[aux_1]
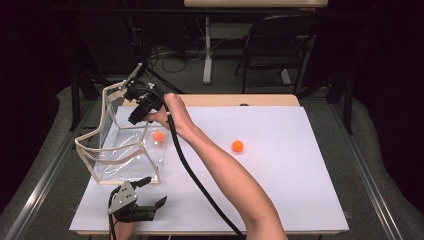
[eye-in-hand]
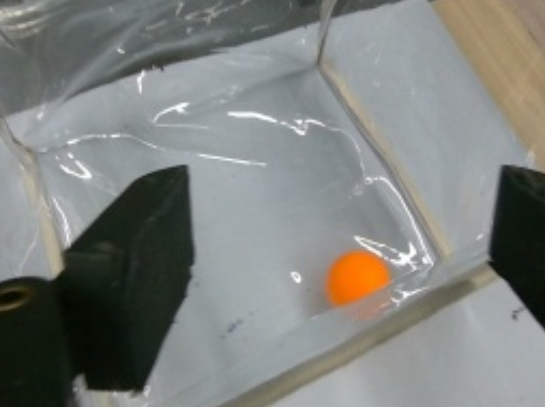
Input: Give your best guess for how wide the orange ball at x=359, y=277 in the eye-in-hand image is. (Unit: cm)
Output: 4.1 cm
